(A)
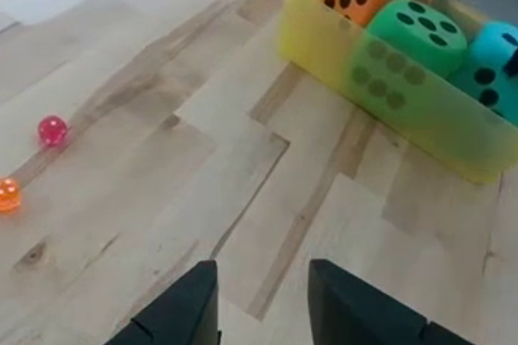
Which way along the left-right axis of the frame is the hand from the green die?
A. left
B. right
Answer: A
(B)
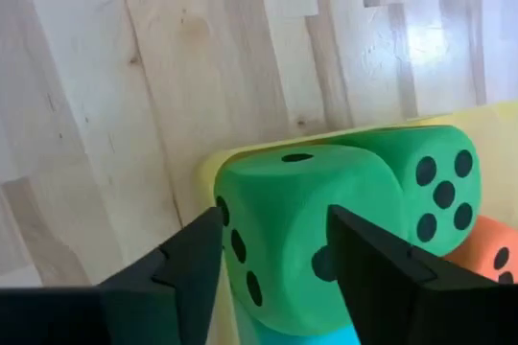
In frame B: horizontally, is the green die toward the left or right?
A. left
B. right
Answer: B
